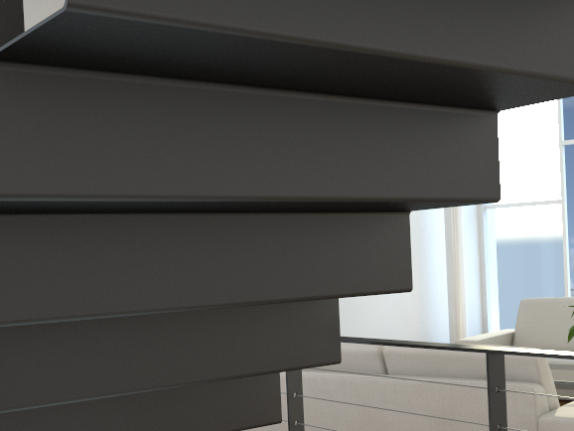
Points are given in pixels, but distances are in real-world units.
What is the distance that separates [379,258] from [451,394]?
146cm

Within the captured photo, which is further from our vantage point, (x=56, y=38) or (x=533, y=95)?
(x=533, y=95)

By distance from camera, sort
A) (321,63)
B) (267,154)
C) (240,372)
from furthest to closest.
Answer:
1. (240,372)
2. (267,154)
3. (321,63)

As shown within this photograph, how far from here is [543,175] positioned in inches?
295

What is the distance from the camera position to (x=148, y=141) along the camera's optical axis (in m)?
1.20

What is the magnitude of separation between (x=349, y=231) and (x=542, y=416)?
149 centimetres

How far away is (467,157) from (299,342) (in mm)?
600

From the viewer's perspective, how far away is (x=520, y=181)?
300 inches

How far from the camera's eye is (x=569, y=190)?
7.36 m

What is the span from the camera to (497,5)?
1257 mm

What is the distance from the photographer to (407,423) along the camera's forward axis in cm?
315

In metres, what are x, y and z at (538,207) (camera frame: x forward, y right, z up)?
(7.52, 2.17, 0.07)

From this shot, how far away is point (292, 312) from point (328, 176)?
2.00ft

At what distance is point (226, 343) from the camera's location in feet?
5.95

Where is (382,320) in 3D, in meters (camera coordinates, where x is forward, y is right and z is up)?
(6.45, 0.71, -0.77)

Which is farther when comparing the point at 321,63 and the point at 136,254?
the point at 136,254

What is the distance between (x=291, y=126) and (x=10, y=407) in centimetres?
71

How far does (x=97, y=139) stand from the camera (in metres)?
1.15

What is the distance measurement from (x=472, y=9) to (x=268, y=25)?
1.15 feet

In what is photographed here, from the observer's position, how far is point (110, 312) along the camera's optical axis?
1.41m

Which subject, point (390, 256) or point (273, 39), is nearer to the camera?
point (273, 39)

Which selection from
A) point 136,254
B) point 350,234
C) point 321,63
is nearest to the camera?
point 321,63

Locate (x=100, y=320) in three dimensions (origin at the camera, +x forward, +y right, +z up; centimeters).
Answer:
(166, -35, -20)
